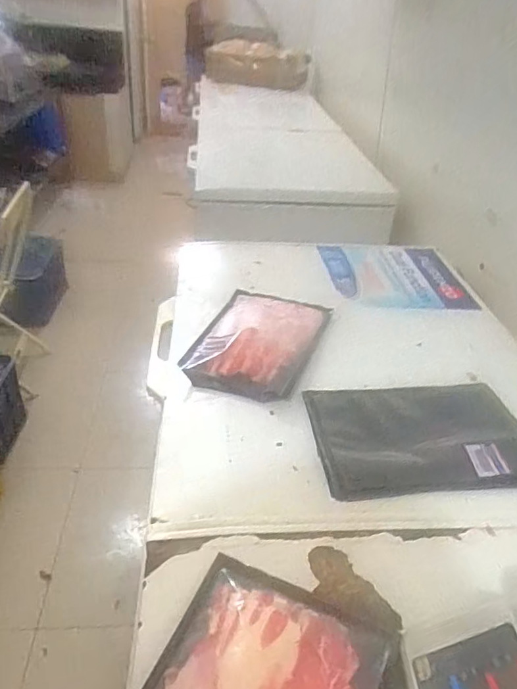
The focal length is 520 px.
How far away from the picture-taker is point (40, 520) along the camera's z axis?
6.013ft

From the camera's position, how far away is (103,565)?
171.4 centimetres

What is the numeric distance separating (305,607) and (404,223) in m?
1.34

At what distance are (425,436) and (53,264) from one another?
7.509 ft

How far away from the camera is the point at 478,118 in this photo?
145.2 centimetres

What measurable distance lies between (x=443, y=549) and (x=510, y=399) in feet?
1.03

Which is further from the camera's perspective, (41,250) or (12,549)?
(41,250)

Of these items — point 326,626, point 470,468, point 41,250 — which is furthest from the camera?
point 41,250

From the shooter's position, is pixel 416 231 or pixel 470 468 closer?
pixel 470 468

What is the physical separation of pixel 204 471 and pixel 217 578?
0.15 metres

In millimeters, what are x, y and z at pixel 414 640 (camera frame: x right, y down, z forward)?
(148, 279, 491)

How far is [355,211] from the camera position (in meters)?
1.67

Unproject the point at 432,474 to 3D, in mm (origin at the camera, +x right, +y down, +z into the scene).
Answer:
(230, 172, 687)

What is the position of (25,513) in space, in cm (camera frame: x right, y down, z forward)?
(-83.1, 60.1, 185.3)

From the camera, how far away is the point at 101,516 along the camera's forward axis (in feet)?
6.06

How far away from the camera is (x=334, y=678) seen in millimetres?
469

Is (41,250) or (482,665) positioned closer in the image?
(482,665)

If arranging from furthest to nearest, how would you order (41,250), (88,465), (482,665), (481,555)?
(41,250) > (88,465) > (481,555) > (482,665)

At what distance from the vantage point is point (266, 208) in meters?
1.68

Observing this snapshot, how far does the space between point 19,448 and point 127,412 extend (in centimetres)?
45.3

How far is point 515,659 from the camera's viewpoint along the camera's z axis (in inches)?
16.76

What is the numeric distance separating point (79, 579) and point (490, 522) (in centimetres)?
145.5

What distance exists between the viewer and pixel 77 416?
2.21 metres
